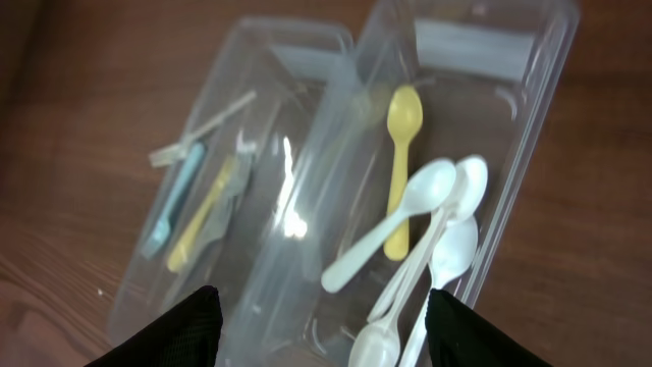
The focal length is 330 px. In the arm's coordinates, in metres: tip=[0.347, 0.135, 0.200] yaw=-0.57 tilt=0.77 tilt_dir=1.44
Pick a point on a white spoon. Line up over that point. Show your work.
White spoon: at (429, 188)
Spot straight below the gripper: (415, 280)
Error right in the image ≈ 0.017 m
Error up in the image ≈ 0.075 m
Image right, in the arm's axes = (cos(yaw), sin(yaw)) = (cos(-0.57), sin(-0.57)) = (0.842, -0.540)
Image up, in the arm's axes = (-sin(yaw), cos(yaw)) = (0.540, 0.842)
Move = error right × image right + error up × image up = 0.017 × (0.842, -0.540) + 0.075 × (0.540, 0.842) = (0.055, 0.054) m
Target = tip + move = (0.347, 0.135) + (0.055, 0.054) = (0.402, 0.189) m
Distance to move = √(0.055² + 0.054²) = 0.077 m
Lined up before the move (within 0.02 m)? 0.077 ≥ 0.02, so no
